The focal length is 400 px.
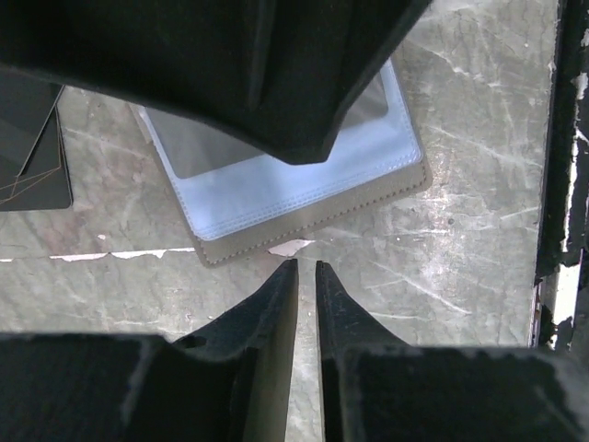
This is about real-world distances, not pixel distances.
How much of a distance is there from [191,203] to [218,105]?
0.083 metres

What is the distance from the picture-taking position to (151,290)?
0.604ft

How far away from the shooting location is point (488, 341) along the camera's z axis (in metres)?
0.185

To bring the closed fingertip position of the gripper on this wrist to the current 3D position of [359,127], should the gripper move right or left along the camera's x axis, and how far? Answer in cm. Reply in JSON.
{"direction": "right", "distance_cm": 2.0}

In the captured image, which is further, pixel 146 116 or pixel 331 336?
pixel 146 116

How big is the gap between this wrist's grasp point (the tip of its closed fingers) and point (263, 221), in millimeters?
29

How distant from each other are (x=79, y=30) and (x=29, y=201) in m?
0.133

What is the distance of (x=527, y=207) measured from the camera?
0.168 m

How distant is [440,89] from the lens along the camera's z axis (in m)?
0.158

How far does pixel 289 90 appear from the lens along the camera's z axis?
88 millimetres

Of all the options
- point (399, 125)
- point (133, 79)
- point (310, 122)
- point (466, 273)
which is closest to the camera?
point (133, 79)

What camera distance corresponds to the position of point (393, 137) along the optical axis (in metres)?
0.155

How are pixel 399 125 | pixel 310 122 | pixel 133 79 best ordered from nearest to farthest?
pixel 133 79, pixel 310 122, pixel 399 125

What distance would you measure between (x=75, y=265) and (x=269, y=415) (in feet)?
0.459

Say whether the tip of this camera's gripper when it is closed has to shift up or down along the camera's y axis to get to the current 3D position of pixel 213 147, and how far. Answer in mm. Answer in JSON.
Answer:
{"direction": "up", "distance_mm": 46}

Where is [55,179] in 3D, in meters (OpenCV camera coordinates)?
(-0.099, -0.017, 0.171)

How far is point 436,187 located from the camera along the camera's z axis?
16.8cm

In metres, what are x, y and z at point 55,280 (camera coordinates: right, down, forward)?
(-0.106, 0.027, 0.184)

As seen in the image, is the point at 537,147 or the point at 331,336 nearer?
the point at 331,336

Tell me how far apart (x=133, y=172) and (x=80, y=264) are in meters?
0.050

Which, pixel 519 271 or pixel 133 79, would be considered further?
pixel 519 271

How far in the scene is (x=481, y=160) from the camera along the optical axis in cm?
16.4

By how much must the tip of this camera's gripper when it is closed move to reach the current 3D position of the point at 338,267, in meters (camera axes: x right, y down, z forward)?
(0.015, 0.003, 0.029)

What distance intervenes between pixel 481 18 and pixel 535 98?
39 millimetres

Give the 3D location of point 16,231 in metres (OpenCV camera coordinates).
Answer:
(-0.120, 0.005, 0.179)

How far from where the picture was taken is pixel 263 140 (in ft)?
0.336

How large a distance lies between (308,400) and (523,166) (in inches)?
5.84
